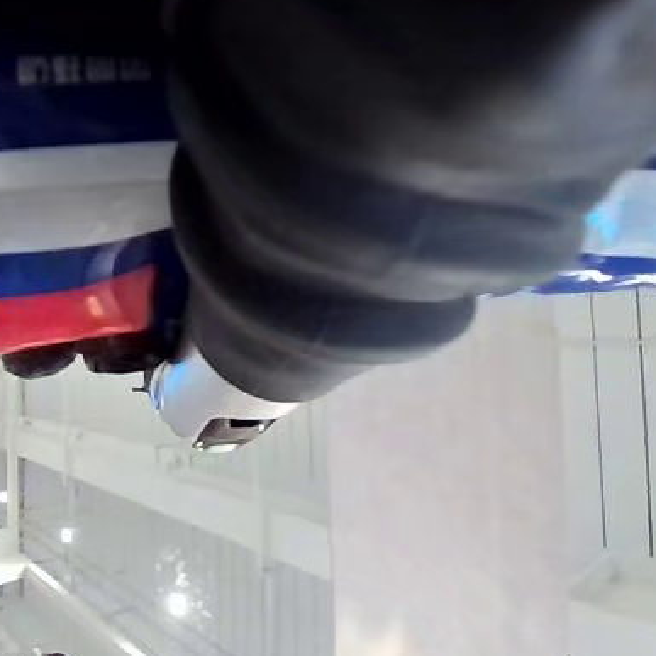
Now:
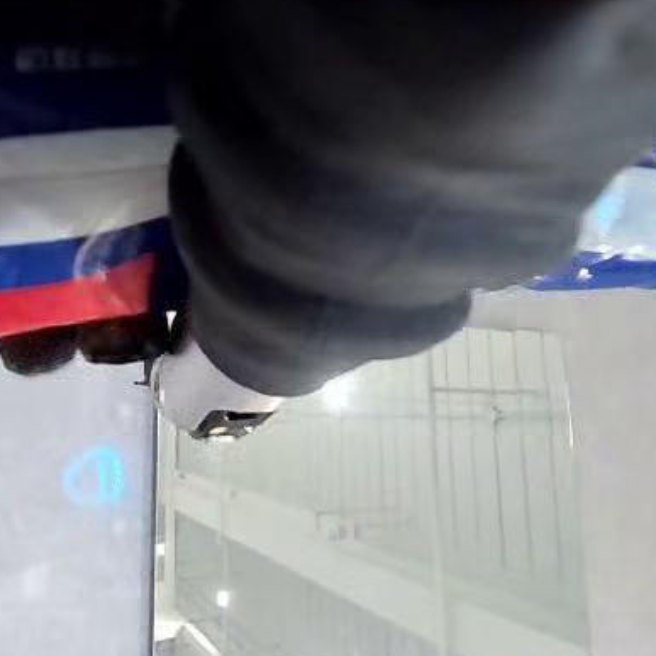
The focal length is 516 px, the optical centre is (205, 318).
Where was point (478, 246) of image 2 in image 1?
on the gripper
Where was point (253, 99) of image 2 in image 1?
on the gripper
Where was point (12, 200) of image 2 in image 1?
moved
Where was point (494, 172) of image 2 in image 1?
on the gripper
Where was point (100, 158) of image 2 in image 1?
moved
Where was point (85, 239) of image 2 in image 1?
moved
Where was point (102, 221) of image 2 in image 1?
moved
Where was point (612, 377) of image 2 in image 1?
hidden
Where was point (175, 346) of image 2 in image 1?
on the gripper
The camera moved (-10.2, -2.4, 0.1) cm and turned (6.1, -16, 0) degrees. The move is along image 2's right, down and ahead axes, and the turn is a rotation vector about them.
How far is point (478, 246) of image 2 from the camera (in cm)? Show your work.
Same point in image 1: it moves with the camera, so can't triangulate
Depth by eye: about 6.5 cm
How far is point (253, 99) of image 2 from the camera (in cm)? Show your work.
Same point in image 1: it moves with the camera, so can't triangulate
Depth by eye: about 6.3 cm
